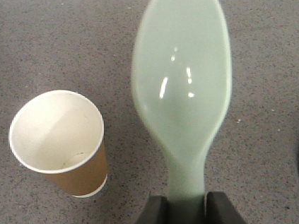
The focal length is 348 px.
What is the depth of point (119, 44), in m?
0.557
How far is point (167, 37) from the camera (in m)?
0.123
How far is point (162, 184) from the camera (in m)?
0.452
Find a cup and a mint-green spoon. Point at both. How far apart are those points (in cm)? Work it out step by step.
Cup: at (61, 143), depth: about 42.3 cm
Mint-green spoon: at (181, 88), depth: about 12.0 cm
Gap across the image: about 15.2 cm
Depth gap = 42.3 - 12.0 = 30.3 cm
Total distance = sqrt(gap across the image^2 + depth gap^2) = sqrt(15.2^2 + 30.3^2) = 33.9 cm
